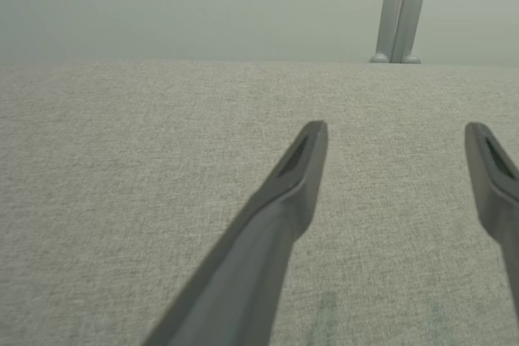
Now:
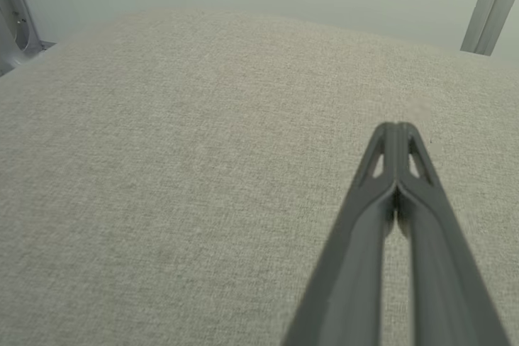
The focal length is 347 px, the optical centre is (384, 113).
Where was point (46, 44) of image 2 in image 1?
out of view
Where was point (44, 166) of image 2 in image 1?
out of view
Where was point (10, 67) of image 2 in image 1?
out of view
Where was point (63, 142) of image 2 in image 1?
out of view
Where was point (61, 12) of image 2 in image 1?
out of view
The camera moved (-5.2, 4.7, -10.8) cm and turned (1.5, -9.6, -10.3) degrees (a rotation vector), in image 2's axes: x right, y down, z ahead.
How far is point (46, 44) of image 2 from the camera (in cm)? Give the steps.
In image 1: out of view, so can't triangulate
Depth by eye ~ 78.1 cm
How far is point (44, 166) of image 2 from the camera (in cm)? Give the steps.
In image 1: out of view, so can't triangulate
Depth by eye ~ 19.7 cm
